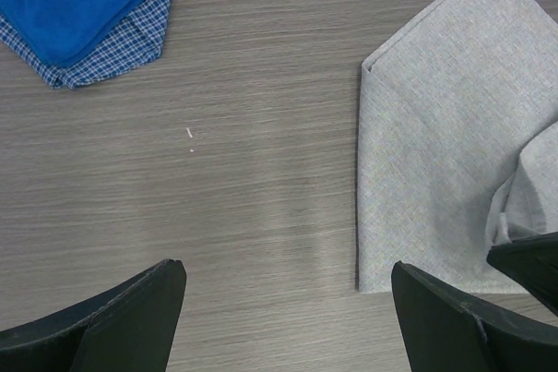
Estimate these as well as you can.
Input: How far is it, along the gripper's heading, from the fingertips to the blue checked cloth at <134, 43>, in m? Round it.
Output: about 0.27m
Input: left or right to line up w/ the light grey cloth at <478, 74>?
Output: right
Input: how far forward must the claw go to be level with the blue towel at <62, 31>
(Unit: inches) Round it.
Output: about 10in
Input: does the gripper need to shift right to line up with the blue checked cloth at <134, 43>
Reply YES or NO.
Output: NO
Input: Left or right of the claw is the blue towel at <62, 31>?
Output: left
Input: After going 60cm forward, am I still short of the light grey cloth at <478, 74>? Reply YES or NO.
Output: NO
